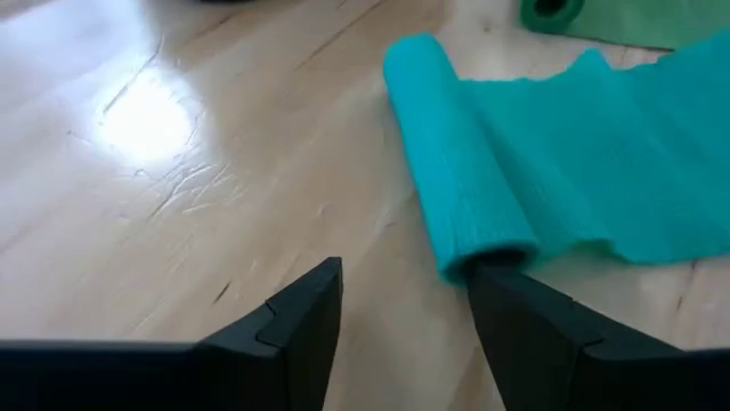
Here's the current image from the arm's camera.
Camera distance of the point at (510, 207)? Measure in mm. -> 108
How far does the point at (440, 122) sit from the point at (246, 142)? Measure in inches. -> 3.3
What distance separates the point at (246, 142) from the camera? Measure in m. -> 0.158
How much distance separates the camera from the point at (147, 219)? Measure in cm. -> 13.3
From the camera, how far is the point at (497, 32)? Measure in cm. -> 21.3
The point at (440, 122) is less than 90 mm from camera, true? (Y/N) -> N
